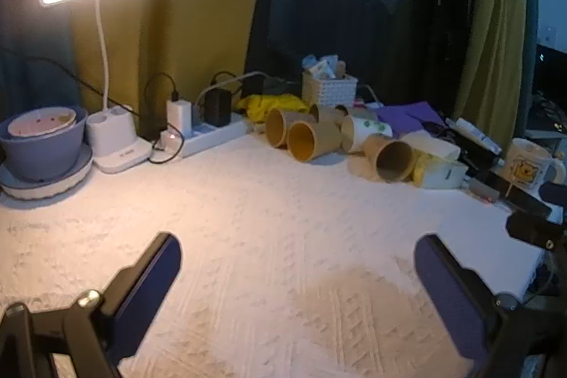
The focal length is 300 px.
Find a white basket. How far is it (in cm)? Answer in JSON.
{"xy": [318, 91], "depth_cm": 62.0}
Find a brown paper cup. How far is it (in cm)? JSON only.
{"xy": [310, 140], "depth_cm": 53.2}
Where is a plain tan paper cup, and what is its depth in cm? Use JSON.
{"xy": [279, 120], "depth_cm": 56.1}
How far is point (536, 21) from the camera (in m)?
0.845
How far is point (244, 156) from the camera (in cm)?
52.1
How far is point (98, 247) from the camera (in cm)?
26.8
